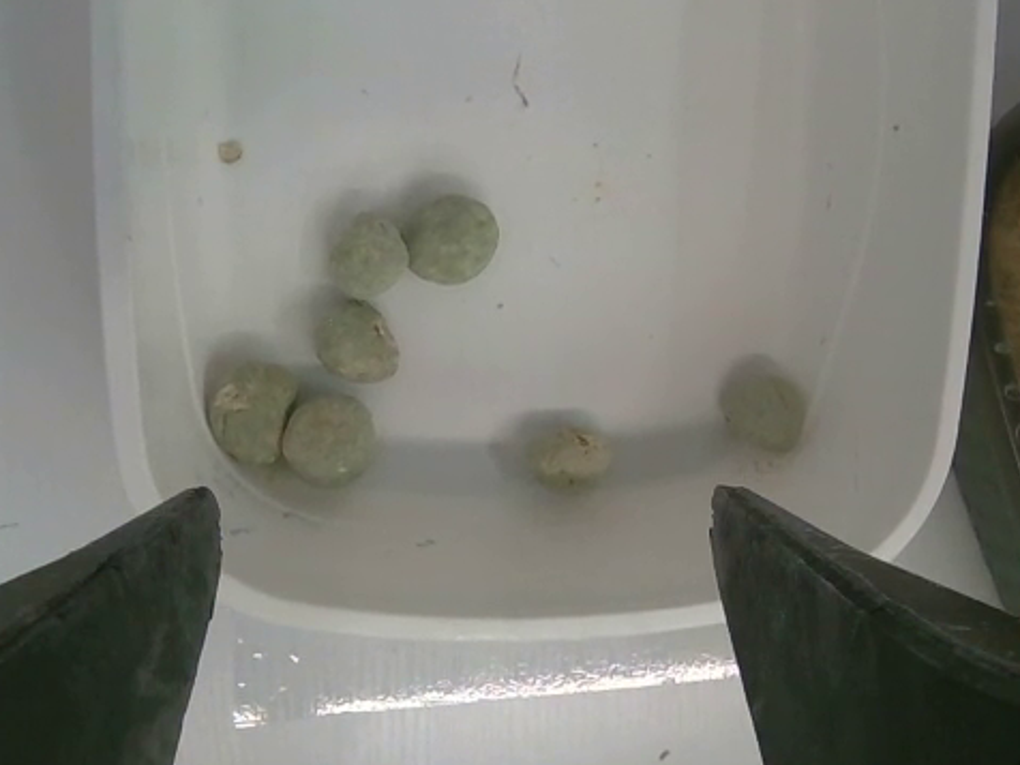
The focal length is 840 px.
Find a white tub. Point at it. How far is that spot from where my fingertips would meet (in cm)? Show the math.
Where the fingertips would meet: at (463, 508), depth ≈ 14.9 cm
White tub: at (710, 101), depth ≈ 33.6 cm
Ahead = object depth − fingertip depth = 33.6 − 14.9 = 18.7 cm
Right of the fingertips ≈ 9.7 cm
Down from the fingertips ≈ -14.1 cm
Total distance = √(ahead² + right² + down²) = √(18.7² + 9.7² + (-14.1)²) = 25.3 cm
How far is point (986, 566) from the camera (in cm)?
38.8
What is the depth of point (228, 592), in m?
0.237
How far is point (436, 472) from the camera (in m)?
0.323
